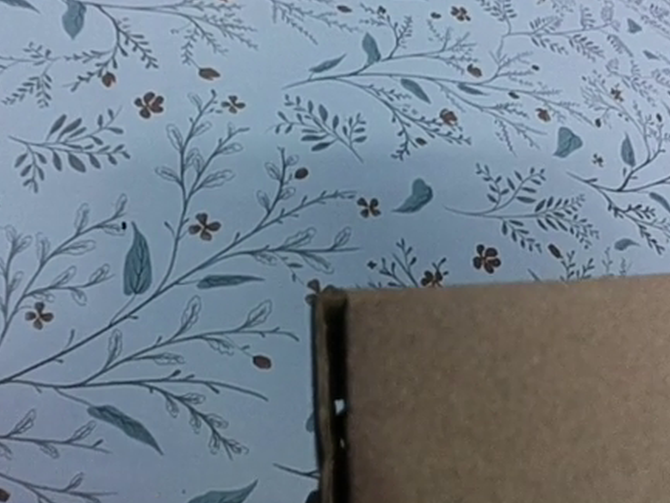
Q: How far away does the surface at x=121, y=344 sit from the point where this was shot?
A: 21.2 cm
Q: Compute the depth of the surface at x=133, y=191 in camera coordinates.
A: 24.2 cm
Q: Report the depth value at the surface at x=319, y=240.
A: 25.5 cm
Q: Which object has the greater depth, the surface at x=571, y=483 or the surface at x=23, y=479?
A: the surface at x=23, y=479
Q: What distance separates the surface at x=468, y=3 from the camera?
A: 36.8 cm
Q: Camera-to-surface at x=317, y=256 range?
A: 25.1 cm
